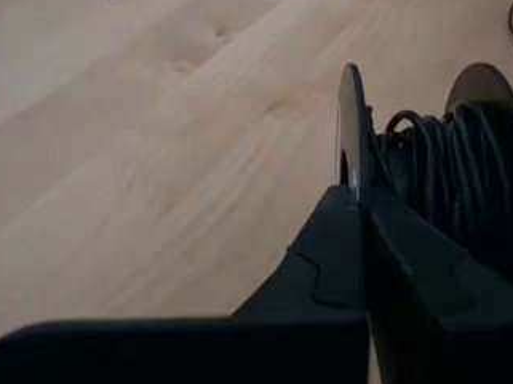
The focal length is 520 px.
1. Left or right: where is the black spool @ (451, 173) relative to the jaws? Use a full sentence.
In this image, the black spool @ (451, 173) sits on the gripper's right.
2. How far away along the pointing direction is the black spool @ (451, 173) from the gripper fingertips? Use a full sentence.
In the pointing direction, the distance still to close between the jaws and the black spool @ (451, 173) is 2.0 cm.
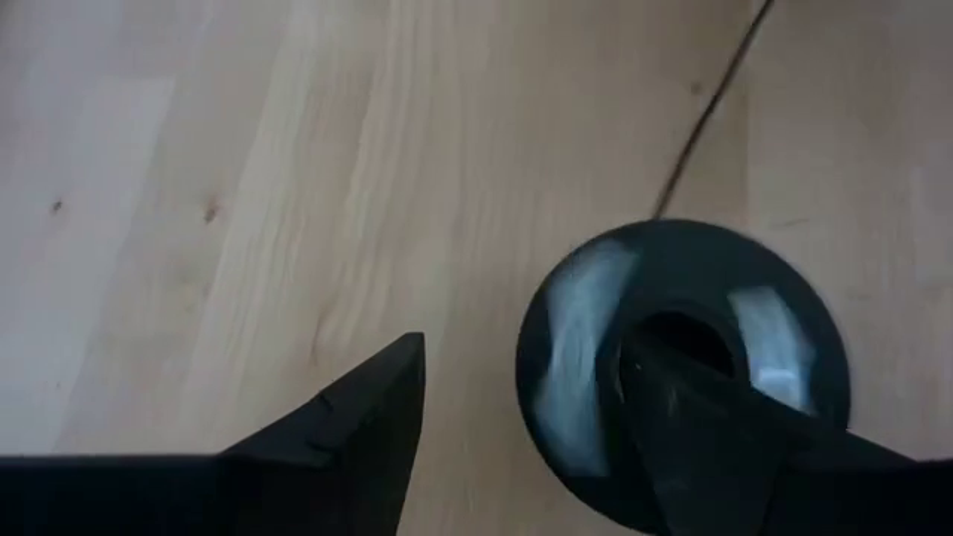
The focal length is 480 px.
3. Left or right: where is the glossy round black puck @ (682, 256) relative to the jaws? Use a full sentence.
In this image, the glossy round black puck @ (682, 256) sits on the gripper's right.
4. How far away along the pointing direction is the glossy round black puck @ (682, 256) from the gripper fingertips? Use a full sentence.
In the pointing direction, the distance still to close between the jaws and the glossy round black puck @ (682, 256) is 0.7 cm.
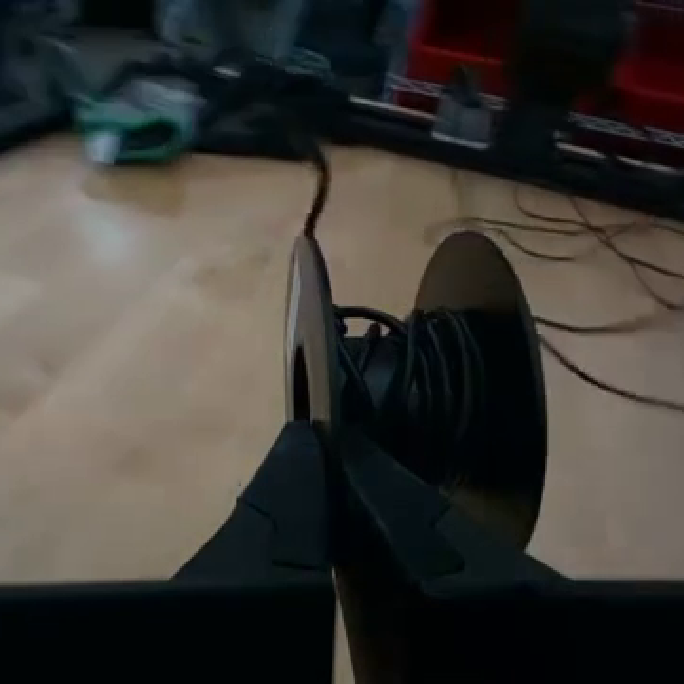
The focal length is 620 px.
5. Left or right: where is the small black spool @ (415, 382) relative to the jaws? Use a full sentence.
In this image, the small black spool @ (415, 382) sits on the gripper's right.
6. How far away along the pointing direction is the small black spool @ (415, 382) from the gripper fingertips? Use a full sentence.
In the pointing direction, the distance still to close between the jaws and the small black spool @ (415, 382) is 2.1 cm.
